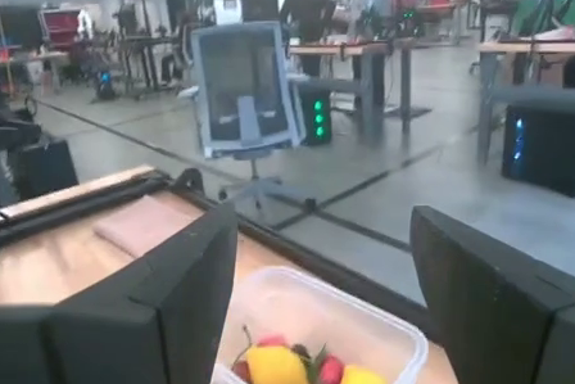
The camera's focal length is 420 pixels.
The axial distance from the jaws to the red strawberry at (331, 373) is 17 cm.
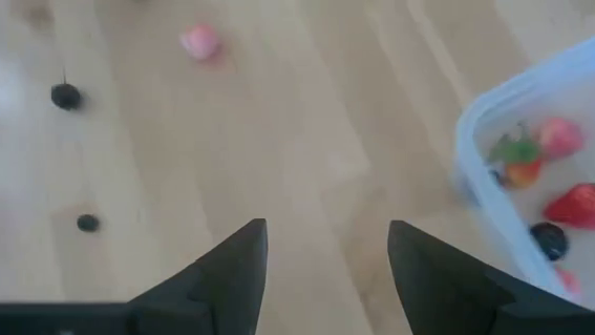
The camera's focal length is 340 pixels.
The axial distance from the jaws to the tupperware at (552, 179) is 13 cm.
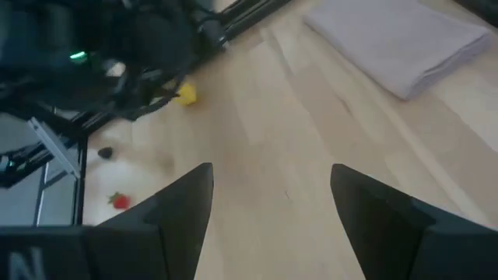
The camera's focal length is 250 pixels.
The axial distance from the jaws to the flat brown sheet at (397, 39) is 27 cm.
